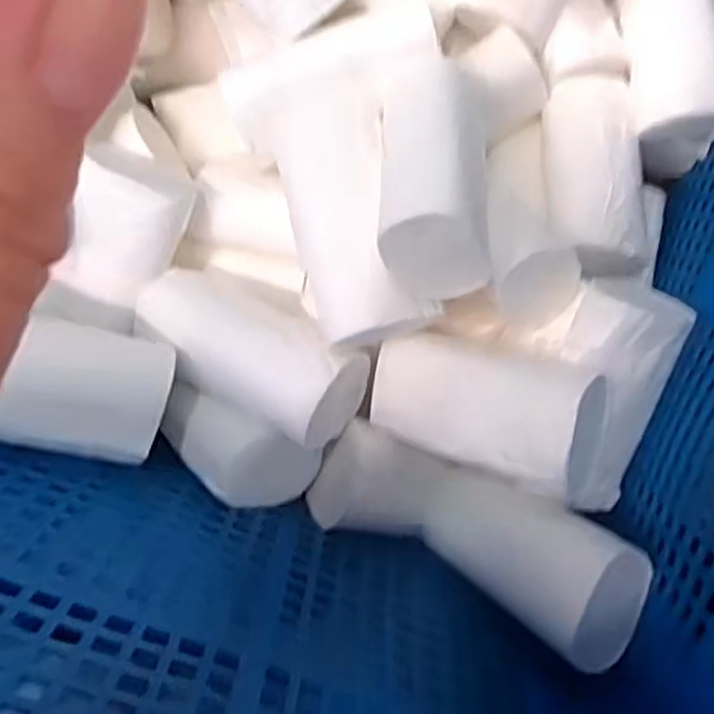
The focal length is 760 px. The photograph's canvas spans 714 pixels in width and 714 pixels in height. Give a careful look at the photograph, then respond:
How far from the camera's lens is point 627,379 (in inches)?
15.89

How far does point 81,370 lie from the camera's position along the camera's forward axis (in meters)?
0.440

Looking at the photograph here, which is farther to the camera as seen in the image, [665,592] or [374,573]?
[374,573]

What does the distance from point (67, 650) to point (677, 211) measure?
43.5 centimetres

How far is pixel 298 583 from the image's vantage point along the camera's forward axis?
398 millimetres

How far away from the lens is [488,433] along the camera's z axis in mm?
408

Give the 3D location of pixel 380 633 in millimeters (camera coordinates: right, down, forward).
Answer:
(14, 132, 387)

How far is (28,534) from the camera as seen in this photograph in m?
0.355

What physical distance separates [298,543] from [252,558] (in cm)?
3.9

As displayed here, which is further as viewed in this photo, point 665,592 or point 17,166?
point 665,592

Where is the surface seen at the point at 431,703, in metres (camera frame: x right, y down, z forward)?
(0.035, 0.151, 0.350)

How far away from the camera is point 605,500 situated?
0.447 m

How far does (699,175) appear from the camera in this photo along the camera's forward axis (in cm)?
49.2

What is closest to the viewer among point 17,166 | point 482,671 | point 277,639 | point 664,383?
point 17,166

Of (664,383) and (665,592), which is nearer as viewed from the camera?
(665,592)

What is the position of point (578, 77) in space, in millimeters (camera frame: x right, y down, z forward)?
(151, -192, 485)

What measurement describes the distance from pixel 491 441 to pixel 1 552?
225 mm

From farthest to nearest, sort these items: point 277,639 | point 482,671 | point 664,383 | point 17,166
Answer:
point 664,383
point 482,671
point 277,639
point 17,166

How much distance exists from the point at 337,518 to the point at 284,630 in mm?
100

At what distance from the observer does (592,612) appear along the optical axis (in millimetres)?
374

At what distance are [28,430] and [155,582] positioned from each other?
0.371 ft

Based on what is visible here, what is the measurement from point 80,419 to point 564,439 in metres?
0.249

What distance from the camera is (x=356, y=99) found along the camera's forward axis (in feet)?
1.401
